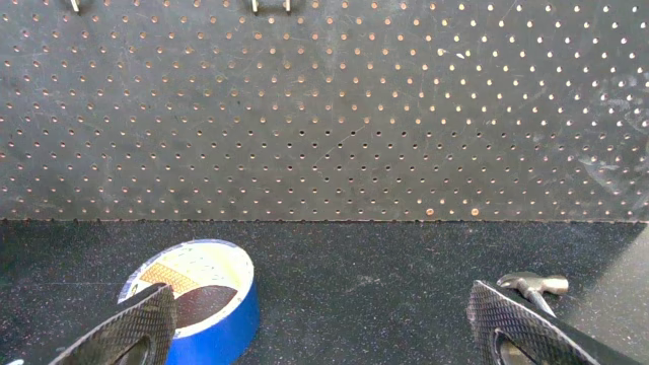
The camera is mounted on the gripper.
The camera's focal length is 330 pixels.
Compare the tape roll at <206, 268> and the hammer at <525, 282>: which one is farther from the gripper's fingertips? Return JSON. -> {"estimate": "hammer"}
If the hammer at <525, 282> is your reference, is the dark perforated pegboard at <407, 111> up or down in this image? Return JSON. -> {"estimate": "up"}
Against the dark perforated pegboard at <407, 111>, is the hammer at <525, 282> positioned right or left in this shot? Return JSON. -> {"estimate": "right"}
